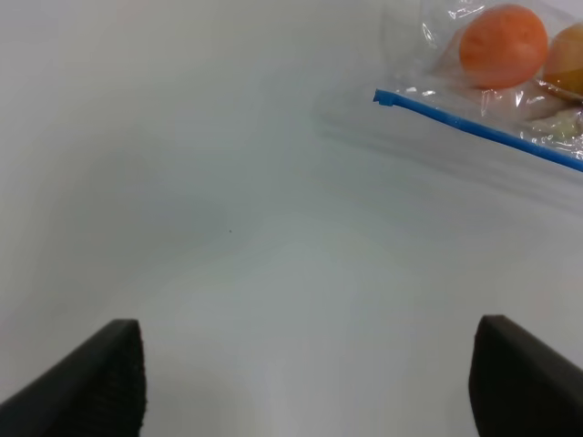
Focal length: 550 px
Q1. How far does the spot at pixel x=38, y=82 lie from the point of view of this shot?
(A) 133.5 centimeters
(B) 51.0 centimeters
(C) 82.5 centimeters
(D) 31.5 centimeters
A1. B

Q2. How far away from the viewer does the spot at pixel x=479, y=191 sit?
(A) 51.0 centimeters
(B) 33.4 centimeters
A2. A

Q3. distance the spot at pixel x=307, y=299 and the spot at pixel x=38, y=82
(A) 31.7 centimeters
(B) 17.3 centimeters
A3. A

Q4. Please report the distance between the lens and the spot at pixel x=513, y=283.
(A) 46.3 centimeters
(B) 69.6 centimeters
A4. A

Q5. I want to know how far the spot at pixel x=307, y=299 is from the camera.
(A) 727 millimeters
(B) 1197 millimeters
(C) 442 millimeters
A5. C

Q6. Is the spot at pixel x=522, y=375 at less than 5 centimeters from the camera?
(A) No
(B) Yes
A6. A

